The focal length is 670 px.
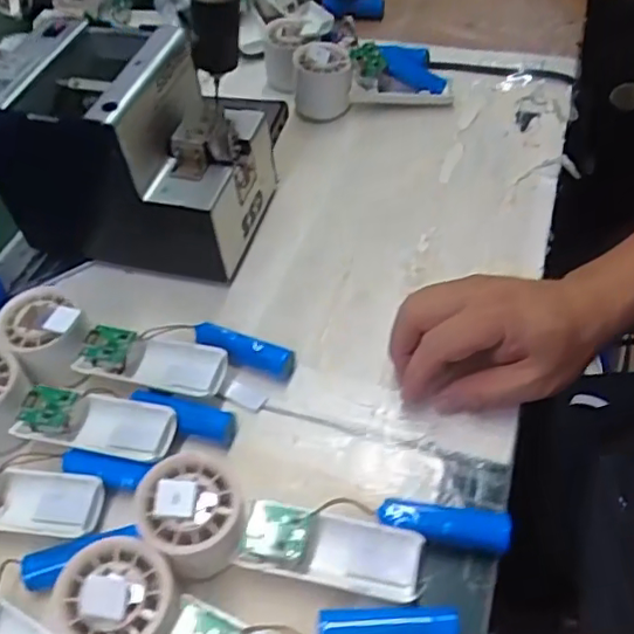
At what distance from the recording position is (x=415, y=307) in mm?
428

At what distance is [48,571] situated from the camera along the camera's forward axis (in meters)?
0.377

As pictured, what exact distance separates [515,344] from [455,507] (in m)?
0.104

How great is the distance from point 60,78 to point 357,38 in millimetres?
301

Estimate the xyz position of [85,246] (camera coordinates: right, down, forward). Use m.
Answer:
(-0.187, -0.057, 0.540)

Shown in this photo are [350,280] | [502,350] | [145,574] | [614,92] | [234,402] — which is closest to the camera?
[145,574]

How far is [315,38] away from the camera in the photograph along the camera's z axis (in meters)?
0.644

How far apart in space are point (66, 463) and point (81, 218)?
0.646 feet

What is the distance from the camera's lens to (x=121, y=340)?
1.489 ft

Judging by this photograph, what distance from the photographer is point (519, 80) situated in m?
0.656

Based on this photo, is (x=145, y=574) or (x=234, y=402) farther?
(x=234, y=402)

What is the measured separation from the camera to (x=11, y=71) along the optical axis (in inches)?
18.85

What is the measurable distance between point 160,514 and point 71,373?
15.3 centimetres

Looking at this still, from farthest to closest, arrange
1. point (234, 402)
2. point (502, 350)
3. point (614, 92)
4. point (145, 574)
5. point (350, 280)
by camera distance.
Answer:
point (614, 92) > point (350, 280) > point (234, 402) > point (502, 350) > point (145, 574)

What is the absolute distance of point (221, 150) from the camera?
1.621 ft

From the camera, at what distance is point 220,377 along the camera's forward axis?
454 millimetres

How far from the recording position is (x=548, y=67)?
2.171 feet

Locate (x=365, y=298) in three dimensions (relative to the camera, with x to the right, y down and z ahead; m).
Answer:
(0.037, -0.014, 0.512)

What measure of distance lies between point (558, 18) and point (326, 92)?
0.916 ft

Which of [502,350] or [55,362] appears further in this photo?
[55,362]

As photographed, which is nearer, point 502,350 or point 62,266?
point 502,350

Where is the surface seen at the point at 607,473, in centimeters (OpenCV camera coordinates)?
(21.1, 11.4, 48.5)

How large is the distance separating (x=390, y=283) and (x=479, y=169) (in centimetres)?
14.8
